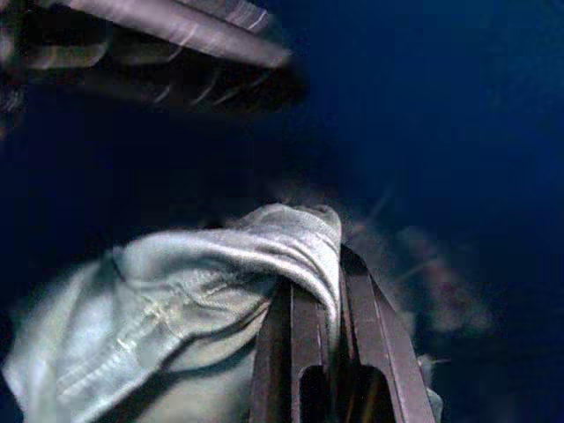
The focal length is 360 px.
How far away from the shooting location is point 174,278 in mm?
107

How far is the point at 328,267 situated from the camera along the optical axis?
0.267ft

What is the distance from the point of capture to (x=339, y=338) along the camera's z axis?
74 mm

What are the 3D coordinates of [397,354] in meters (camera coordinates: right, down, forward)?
(0.022, 0.028, 0.068)

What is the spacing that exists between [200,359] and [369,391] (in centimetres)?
5.7

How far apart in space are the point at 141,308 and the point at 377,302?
0.252 ft

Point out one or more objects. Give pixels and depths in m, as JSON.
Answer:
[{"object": "grey-blue garment", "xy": [184, 326], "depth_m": 0.104}]

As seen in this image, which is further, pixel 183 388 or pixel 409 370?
pixel 183 388

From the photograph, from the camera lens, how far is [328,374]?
0.070 m

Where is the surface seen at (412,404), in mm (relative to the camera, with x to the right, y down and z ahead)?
(22, 34, 61)

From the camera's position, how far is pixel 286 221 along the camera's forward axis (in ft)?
0.335

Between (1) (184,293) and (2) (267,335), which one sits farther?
(1) (184,293)

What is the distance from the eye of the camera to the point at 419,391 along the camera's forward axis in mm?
62

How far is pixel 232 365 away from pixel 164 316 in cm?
2.5

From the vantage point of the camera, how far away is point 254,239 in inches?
3.52

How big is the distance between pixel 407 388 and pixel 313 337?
0.75 inches

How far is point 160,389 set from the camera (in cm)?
10.9
